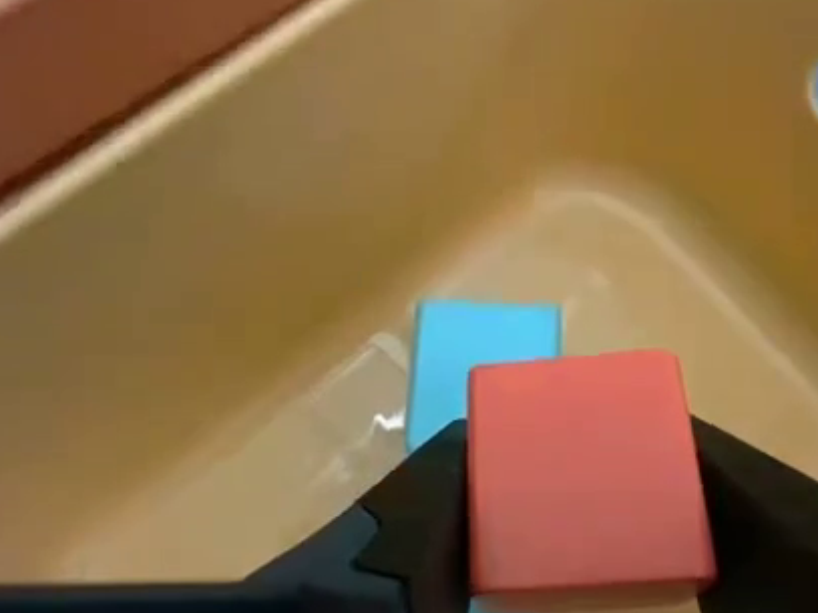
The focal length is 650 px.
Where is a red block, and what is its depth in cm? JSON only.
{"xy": [589, 513], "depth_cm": 8.3}
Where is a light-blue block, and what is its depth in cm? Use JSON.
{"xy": [473, 332], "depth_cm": 12.9}
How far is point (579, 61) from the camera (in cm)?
12.6
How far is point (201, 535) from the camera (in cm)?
14.4
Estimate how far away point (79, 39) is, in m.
0.136
